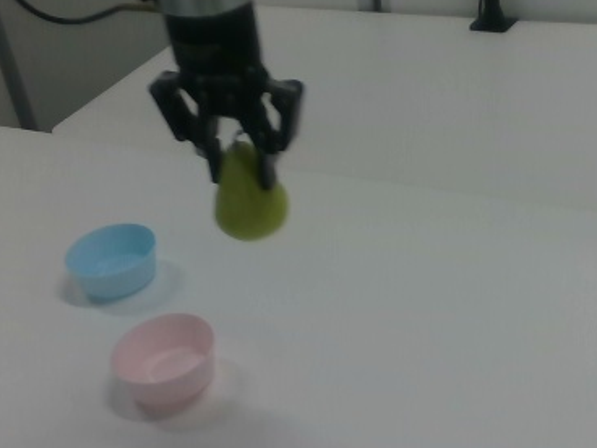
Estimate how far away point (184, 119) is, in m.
0.897
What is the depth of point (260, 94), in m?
0.833
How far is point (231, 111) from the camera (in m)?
0.851
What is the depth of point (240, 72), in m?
0.823
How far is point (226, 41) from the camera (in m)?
0.790
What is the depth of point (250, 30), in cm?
80.4
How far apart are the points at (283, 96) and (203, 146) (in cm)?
10.3
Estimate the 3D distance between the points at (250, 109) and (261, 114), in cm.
1.9
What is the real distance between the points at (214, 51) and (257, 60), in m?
0.042
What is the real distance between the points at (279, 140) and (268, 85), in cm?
5.0
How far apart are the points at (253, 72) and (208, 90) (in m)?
0.046
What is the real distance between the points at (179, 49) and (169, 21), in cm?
2.3
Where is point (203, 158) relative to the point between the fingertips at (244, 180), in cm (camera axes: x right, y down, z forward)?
-3.6, -2.0, -0.9
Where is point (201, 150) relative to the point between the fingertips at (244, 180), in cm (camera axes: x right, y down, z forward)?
-3.6, -2.7, -2.1
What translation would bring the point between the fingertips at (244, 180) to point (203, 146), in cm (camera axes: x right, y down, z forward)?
-3.4, -2.9, -2.5
